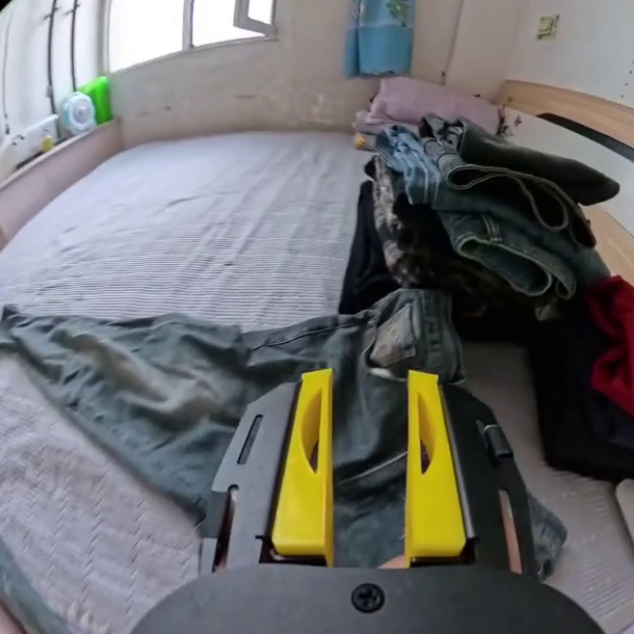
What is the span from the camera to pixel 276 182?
36.38 inches

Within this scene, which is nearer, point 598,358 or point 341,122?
point 598,358

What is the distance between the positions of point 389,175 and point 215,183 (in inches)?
27.54

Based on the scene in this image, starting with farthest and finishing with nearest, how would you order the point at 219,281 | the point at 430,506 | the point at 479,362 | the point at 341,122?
the point at 341,122
the point at 219,281
the point at 479,362
the point at 430,506

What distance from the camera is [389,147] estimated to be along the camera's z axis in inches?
18.75

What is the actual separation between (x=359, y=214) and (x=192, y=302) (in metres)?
0.345

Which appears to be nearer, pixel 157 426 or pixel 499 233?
pixel 499 233

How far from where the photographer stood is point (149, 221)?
0.775 meters

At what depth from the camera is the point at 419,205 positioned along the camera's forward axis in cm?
28.2

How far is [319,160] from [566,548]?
1325 mm

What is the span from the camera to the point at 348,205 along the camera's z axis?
0.784 metres

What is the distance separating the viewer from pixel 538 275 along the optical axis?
260 millimetres

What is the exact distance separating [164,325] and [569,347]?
1.998 feet

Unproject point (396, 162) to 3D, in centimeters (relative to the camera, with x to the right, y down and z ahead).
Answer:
(11.6, -25.2, 43.0)

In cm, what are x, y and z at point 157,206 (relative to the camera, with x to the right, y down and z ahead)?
(-51.3, -36.1, 85.3)

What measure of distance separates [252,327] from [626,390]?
0.491m

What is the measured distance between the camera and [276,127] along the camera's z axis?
1.621 m

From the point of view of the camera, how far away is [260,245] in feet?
2.086

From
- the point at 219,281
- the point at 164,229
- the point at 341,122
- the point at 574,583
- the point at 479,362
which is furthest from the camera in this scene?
the point at 341,122

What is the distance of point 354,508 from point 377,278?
30.6 centimetres

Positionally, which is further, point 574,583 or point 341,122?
point 341,122

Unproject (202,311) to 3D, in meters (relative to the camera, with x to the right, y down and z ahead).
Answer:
(-0.199, -0.014, 0.494)

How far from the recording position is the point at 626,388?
0.541ft
